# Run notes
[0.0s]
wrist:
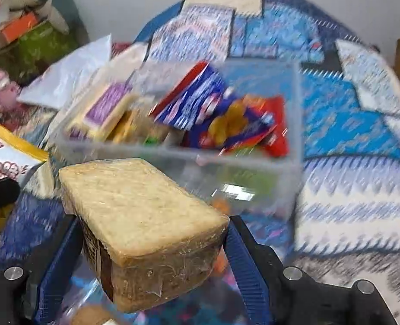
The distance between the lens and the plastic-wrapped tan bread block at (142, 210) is 109 mm.
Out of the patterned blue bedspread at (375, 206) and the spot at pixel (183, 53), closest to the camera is the patterned blue bedspread at (375, 206).
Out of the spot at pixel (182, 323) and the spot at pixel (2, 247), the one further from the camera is the spot at pixel (2, 247).
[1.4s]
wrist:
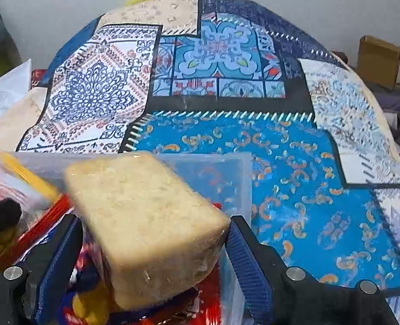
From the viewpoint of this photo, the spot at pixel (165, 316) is 135 mm away.
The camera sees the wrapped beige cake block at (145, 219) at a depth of 106 mm.
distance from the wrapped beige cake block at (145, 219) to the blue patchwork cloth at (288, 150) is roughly 199 mm
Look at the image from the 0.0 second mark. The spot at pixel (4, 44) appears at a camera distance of 1124 mm.
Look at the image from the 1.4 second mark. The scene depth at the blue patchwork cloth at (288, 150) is 266 mm.
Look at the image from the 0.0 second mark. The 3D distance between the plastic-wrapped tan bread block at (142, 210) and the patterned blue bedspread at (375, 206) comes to 227 mm.
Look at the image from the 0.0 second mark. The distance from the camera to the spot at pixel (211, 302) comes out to 185 mm.
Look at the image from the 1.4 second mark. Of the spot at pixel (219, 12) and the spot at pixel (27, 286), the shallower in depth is the spot at pixel (27, 286).
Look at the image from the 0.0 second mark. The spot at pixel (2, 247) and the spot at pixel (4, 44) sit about 1471 mm from each other.
